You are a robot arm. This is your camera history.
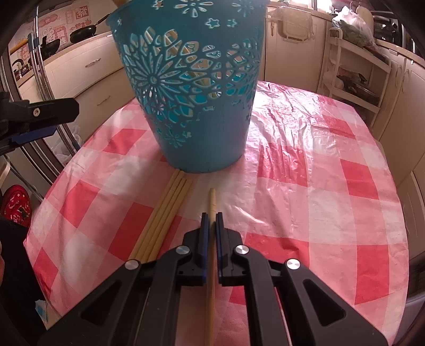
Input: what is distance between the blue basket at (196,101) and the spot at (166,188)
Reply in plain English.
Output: 0.089 meters or so.
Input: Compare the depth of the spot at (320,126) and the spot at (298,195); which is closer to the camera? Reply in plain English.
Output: The spot at (298,195), by the look of it.
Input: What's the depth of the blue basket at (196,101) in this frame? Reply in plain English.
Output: 0.100 meters from the camera.
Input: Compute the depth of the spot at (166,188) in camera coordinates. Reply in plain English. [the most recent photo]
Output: 0.154 meters.
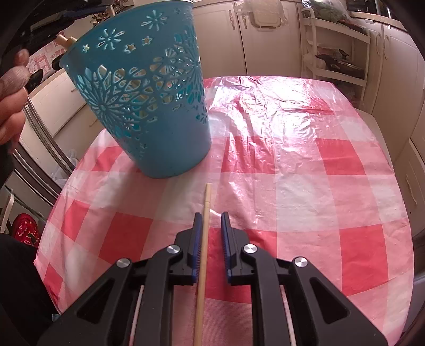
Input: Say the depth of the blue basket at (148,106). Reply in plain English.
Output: About 0.106 meters.
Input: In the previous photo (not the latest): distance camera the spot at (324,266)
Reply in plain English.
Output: Looks like 0.093 meters.
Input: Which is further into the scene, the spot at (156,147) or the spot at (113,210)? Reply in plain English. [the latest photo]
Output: It's the spot at (113,210).
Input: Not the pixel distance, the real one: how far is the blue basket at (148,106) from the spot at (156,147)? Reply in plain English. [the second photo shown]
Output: 0.041 meters
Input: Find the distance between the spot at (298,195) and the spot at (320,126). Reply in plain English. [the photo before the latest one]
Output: ~0.144 meters
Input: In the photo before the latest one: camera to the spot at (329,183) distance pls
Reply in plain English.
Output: Roughly 0.143 meters.
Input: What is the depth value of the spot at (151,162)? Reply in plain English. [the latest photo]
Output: The camera is 0.152 meters from the spot at (151,162).
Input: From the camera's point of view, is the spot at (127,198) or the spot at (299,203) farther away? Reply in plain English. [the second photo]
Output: The farther one is the spot at (127,198).
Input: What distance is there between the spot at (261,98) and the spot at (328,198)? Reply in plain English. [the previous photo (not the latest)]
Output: Straight line: 0.210 meters.
